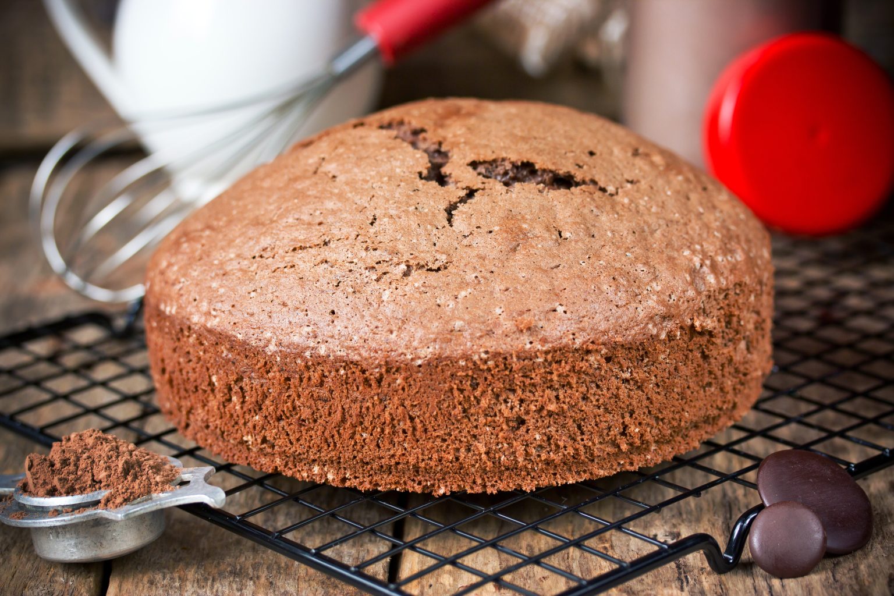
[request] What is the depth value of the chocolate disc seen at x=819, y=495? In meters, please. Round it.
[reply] I'd estimate 0.38 m.
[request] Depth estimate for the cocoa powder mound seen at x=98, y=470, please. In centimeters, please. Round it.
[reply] 38 cm, roughly.
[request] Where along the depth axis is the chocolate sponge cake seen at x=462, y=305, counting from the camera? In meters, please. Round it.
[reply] Depth: 0.38 m.
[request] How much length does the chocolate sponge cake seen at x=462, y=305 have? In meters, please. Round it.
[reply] Looks like 0.19 m.
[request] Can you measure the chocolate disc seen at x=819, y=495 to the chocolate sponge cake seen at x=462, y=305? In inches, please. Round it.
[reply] 5 in or so.
